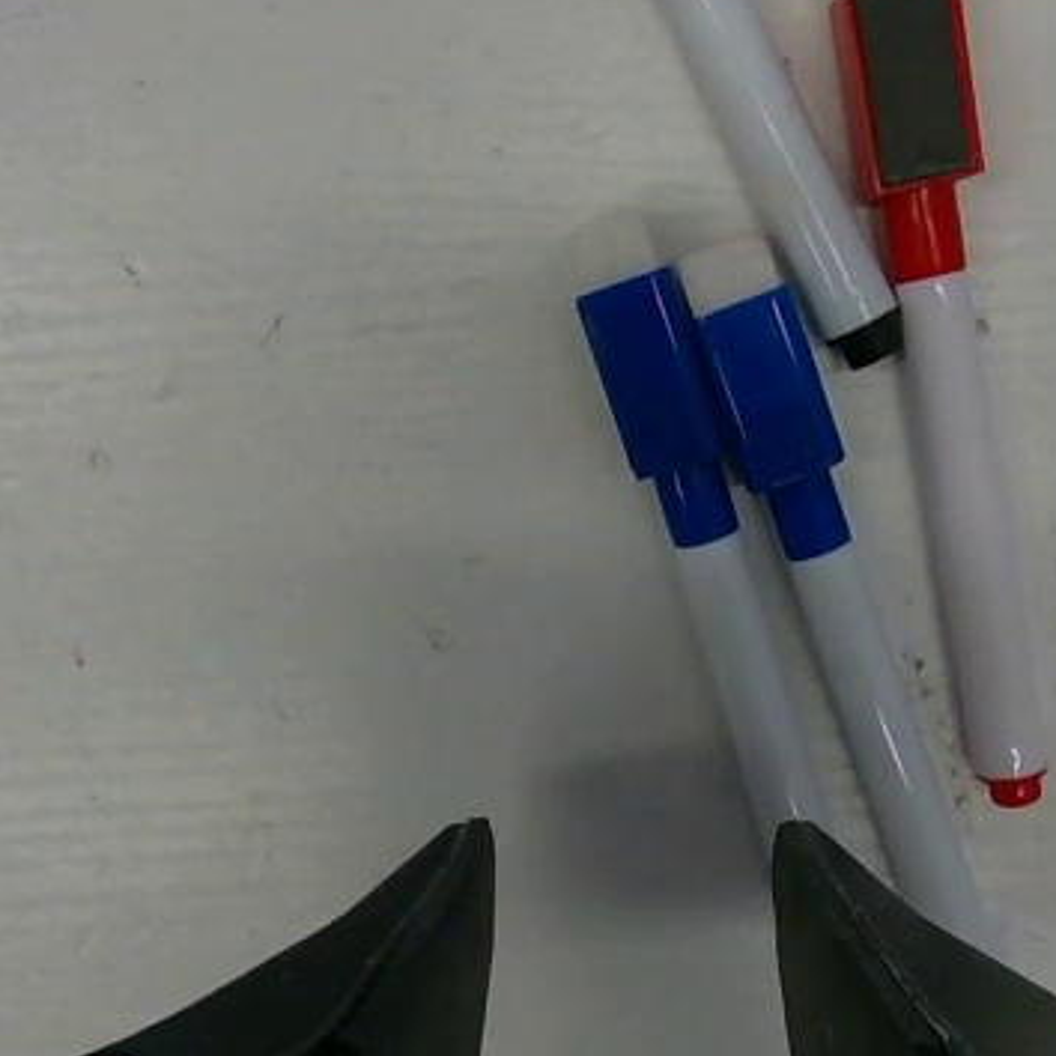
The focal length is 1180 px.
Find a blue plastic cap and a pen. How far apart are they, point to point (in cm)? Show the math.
Blue plastic cap: pixel (639, 329), depth ≈ 13.9 cm
Pen: pixel (899, 4), depth ≈ 13.2 cm
Offset in the image plane ≈ 4.6 cm
Depth offset = 13.9 - 13.2 = 0.7 cm
Total distance = sqrt(offset in the image plane^2 + depth offset^2) = sqrt(4.6^2 + 0.7^2) = 4.7 cm
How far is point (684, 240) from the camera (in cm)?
14.8
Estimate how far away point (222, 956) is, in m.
0.172
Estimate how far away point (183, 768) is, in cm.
16.5
